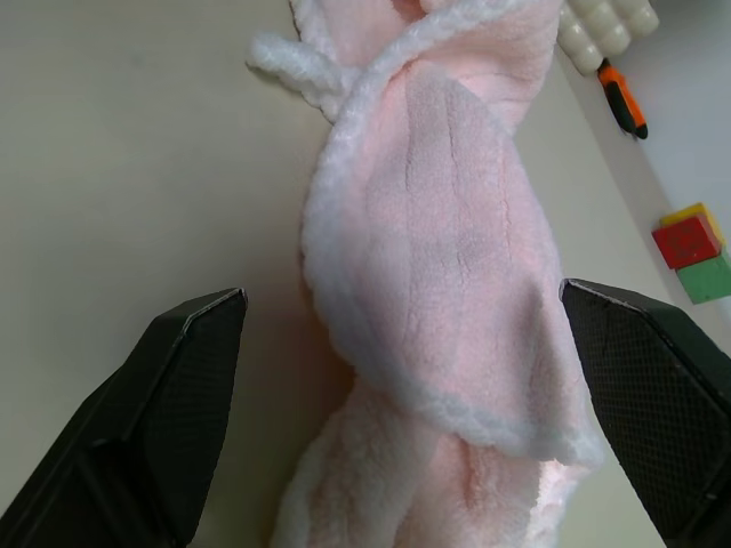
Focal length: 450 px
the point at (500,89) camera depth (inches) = 7.4
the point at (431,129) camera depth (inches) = 5.6
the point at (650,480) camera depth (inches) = 2.8
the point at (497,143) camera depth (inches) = 5.3
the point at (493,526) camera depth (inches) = 4.0
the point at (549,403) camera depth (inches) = 4.2
